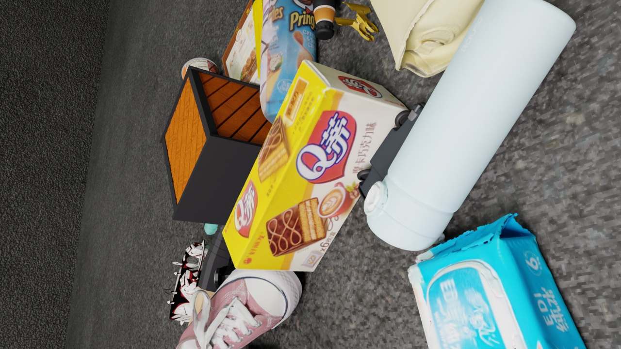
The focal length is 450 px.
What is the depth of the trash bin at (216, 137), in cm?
64.4
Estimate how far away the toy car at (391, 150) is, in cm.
42.6
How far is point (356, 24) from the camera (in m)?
0.492
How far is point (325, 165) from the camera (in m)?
0.454
